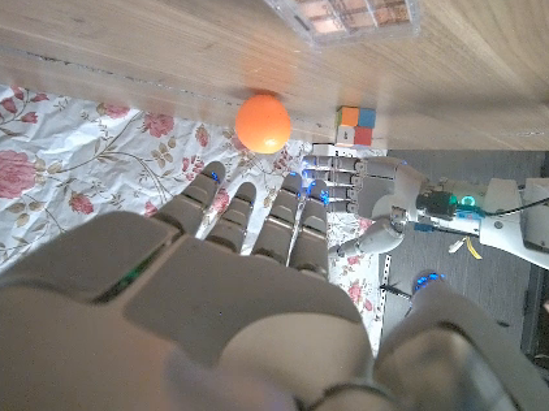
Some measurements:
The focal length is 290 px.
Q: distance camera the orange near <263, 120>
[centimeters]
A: Roughly 38 centimeters from the viewpoint.
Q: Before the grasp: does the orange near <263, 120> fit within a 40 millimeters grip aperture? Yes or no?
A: no
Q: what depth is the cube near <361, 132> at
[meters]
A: Roughly 0.42 meters from the viewpoint.
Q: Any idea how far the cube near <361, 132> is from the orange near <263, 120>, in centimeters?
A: Close to 14 centimeters.
